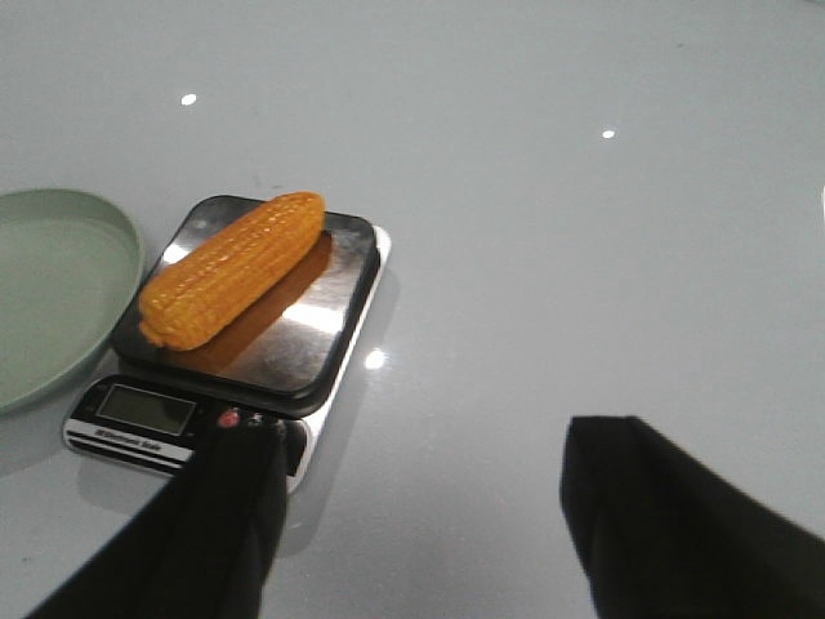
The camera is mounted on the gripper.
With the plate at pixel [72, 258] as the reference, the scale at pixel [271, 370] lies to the right in the picture.
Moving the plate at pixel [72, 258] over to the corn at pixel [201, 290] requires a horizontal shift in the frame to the right.
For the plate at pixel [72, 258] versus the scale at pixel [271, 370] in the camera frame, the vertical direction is up.
